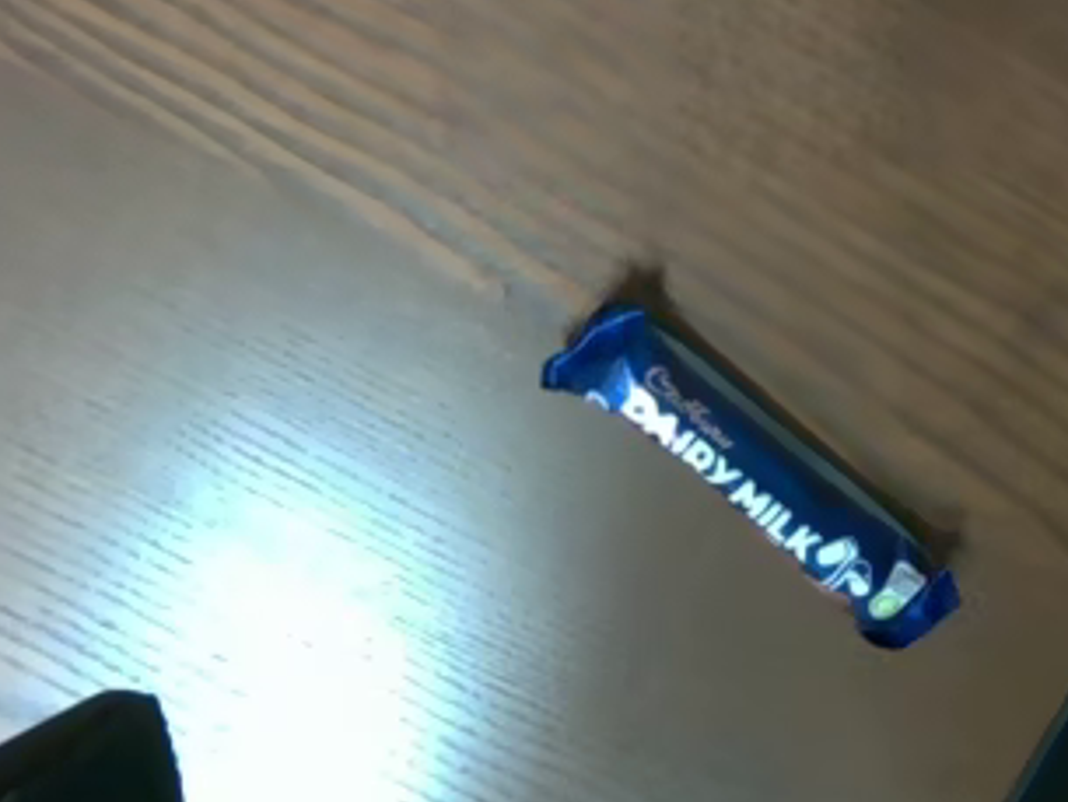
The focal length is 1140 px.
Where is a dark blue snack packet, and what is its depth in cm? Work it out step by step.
Location: (628, 365)
Opposite edges: (578, 335), (939, 617)
Apparent size = √((939 − 578)² + (617 − 335)²) = 458 px
True size ≈ 14.2 cm
Distance from the camera = focal length × true size ÷ apparent size = 1140 × 14.2 ÷ 458 = 35.3 cm
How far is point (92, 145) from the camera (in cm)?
34.1
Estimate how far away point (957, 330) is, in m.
0.363
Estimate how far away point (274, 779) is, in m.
0.371
